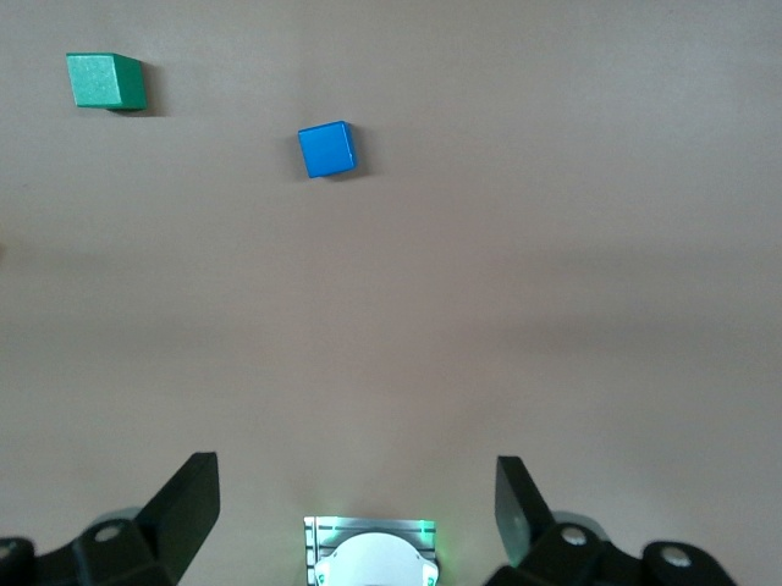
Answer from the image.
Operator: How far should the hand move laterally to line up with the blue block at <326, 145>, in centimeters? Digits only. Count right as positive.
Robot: -5.6
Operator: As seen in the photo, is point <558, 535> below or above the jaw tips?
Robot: below
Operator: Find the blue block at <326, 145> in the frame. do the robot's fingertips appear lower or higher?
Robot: lower
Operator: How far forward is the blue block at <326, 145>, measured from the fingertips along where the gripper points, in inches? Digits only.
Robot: 13.7
